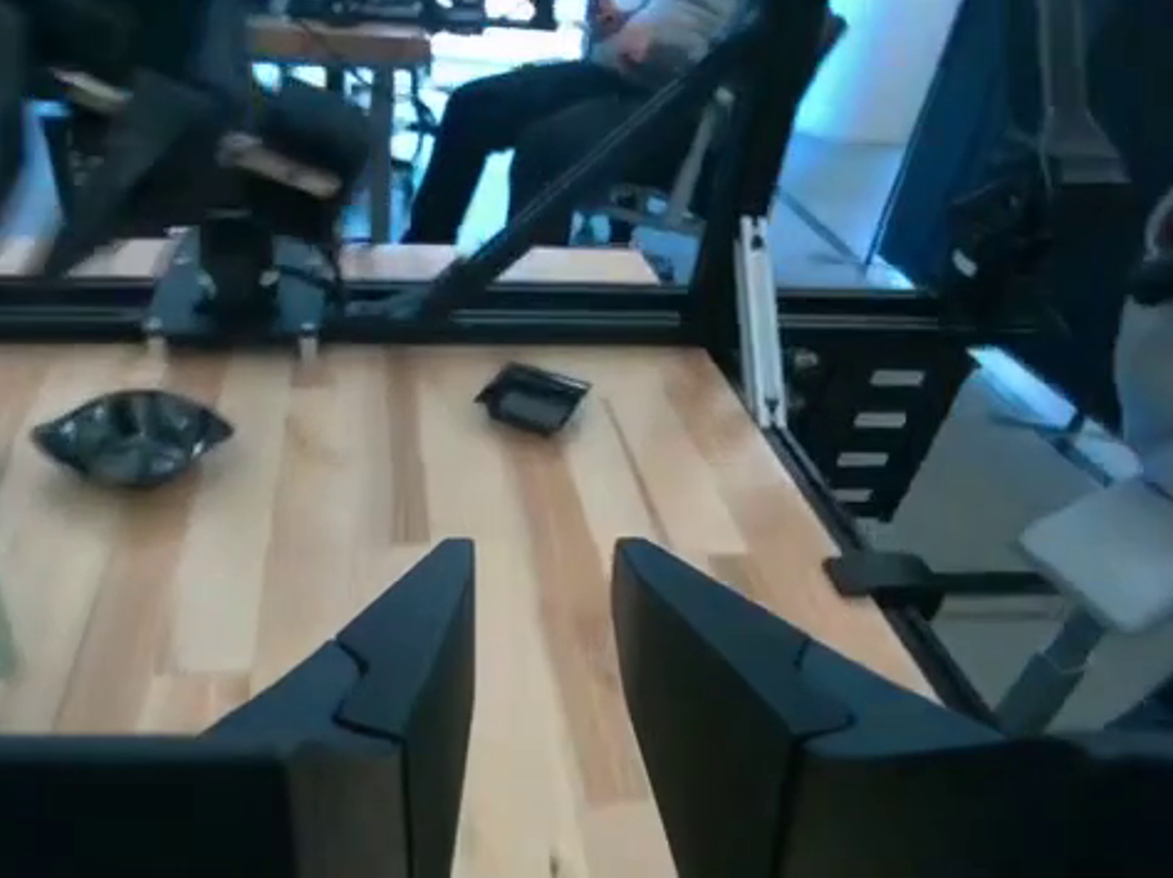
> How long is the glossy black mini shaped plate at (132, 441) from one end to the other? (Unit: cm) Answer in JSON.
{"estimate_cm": 10.6}
